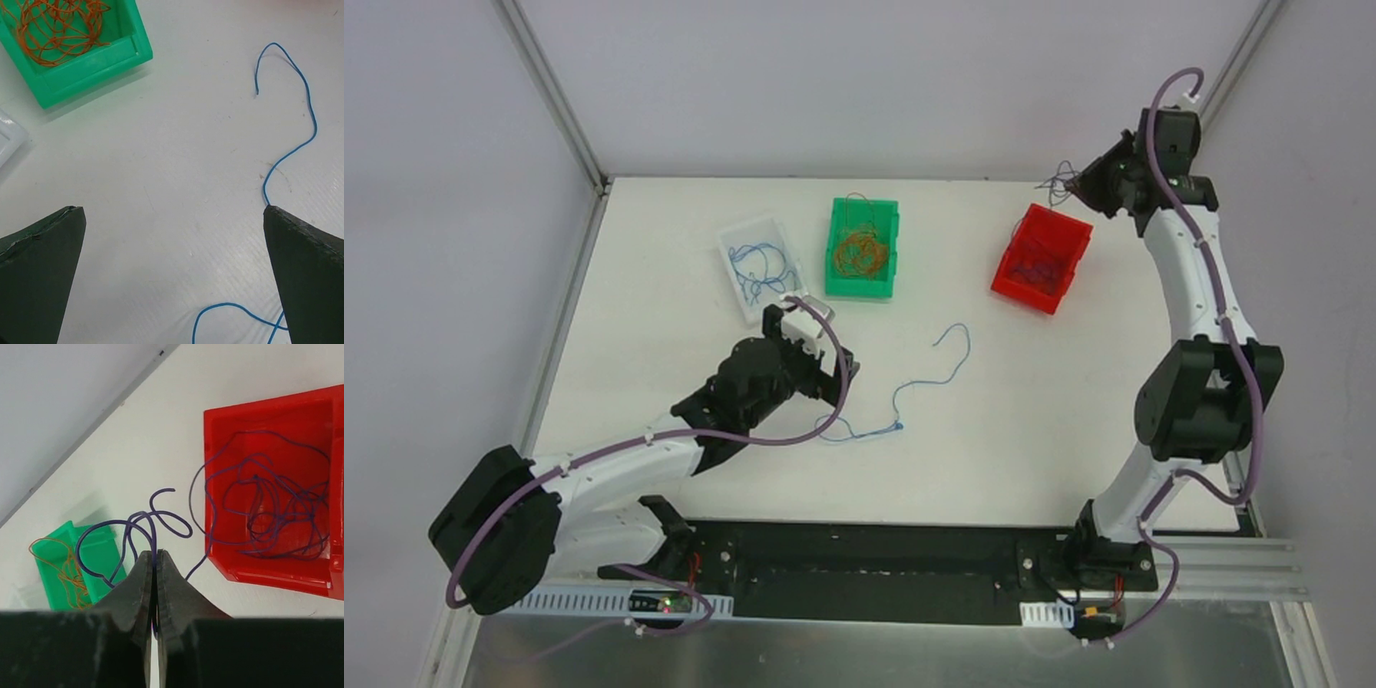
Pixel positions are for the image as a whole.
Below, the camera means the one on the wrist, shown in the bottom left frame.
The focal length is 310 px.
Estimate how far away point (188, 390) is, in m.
0.39
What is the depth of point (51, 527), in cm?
60.3
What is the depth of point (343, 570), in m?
0.24
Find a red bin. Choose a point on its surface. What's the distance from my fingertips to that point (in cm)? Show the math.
Where the fingertips would meet: at (156, 555), depth: about 14.9 cm
Red bin: at (338, 487), depth: about 23.2 cm
Ahead = object depth - fingertip depth = 23.2 - 14.9 = 8.3 cm
Right of the fingertips: about 13.7 cm
Down from the fingertips: about -4.1 cm
Total distance = sqrt(ahead^2 + right^2 + down^2) = sqrt(8.3^2 + 13.7^2 + (-4.1)^2) = 16.5 cm
